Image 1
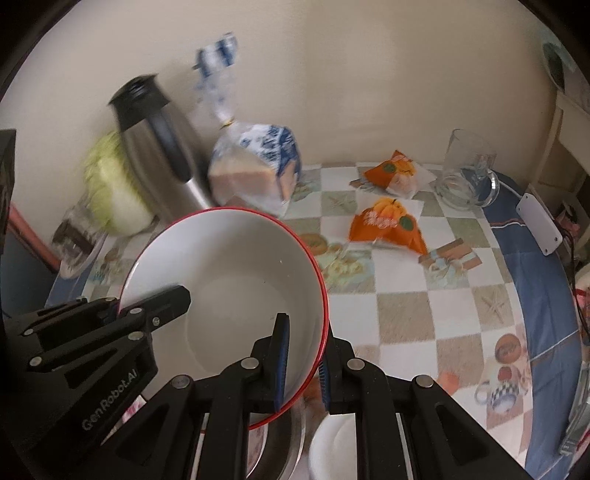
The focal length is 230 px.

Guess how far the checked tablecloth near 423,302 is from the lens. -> 0.235 m
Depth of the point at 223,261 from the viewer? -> 0.147 m
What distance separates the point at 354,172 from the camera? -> 0.383 m
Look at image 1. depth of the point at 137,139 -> 0.222 m
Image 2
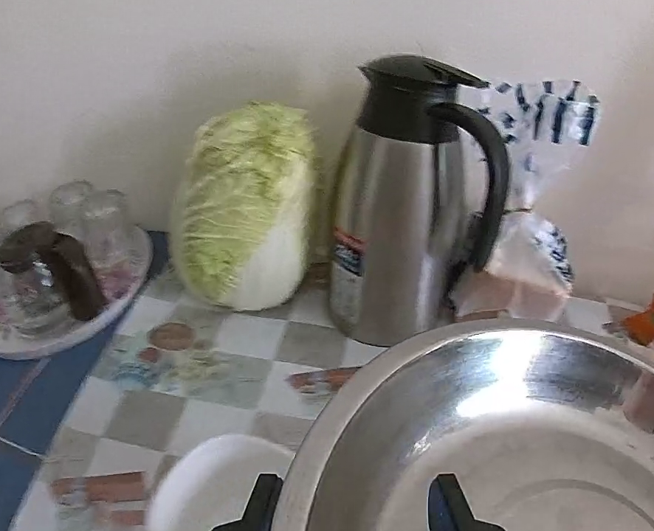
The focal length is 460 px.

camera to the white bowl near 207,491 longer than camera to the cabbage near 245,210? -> No
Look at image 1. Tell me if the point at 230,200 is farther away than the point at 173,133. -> Yes
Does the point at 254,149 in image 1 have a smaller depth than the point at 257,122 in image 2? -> Yes
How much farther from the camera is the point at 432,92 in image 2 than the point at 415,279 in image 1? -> 0.085 m
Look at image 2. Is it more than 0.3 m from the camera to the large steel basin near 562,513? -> No
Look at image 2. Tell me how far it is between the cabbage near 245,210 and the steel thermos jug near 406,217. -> 0.139 m
